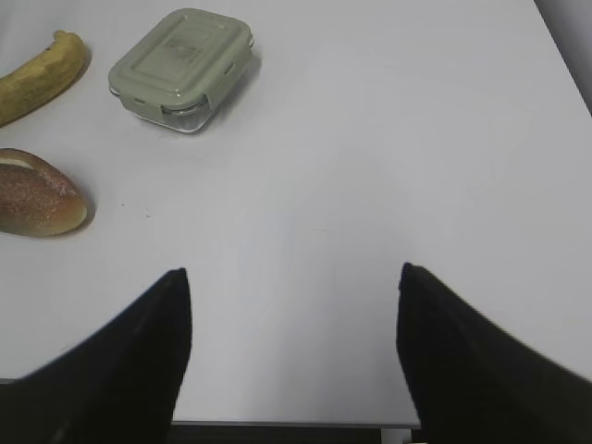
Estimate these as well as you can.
> Tool tip moves 0.56 m along its heading. Still short of the bread afterwards?
No.
> Tool tip moves 0.73 m along its heading. Still short of the lunch box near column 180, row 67 afterwards?
No.
> State the lateral offset of the lunch box with respect to the gripper tips.
Left: 0.101 m.
> What is the vertical displacement of the lunch box from the gripper axis in the tool frame?
Up: 0.013 m.
